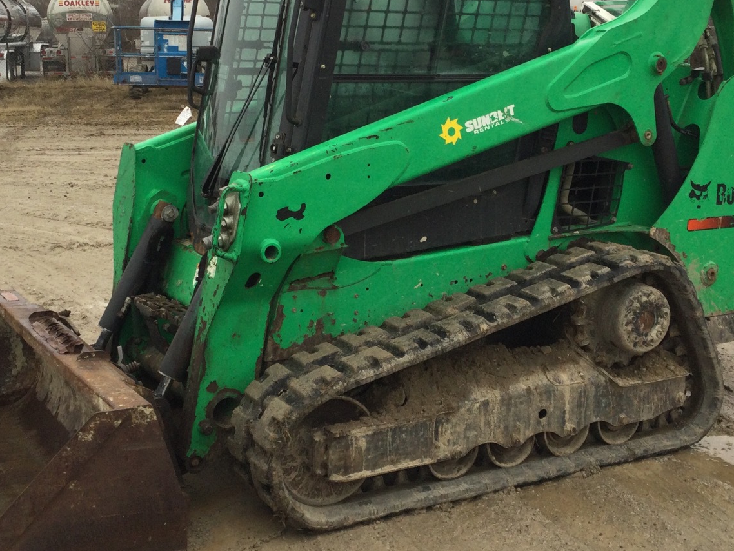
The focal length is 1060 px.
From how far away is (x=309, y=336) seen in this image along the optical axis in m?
4.03

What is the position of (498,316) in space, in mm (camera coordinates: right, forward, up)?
(506, 4083, -156)

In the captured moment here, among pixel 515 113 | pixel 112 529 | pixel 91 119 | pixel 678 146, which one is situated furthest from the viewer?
pixel 91 119

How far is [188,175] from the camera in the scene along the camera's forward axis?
192 inches

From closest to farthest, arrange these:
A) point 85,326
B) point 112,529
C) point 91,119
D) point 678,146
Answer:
1. point 112,529
2. point 678,146
3. point 85,326
4. point 91,119

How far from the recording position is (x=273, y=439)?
11.9 ft

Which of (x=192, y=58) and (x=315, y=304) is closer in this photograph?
(x=315, y=304)

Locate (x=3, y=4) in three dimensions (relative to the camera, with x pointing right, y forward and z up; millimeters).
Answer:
(-10518, 30212, 7826)

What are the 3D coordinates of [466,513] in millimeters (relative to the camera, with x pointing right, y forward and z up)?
(378, 4069, -902)

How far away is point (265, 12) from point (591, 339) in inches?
76.4

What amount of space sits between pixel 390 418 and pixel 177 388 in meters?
0.81

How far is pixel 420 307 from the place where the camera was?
14.1 feet

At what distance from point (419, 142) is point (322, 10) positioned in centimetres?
62

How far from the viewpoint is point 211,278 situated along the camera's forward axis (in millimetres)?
3785

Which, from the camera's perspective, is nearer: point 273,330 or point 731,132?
point 273,330

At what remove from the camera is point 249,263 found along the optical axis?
3.69 m

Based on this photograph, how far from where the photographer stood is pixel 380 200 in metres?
4.11

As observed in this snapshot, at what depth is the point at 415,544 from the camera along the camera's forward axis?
3.84 m

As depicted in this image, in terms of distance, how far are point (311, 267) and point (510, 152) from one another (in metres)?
1.07

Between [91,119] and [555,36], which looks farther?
[91,119]

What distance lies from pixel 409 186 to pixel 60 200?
729cm

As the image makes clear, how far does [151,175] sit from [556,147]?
5.94 ft

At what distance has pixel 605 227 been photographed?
4.76 meters
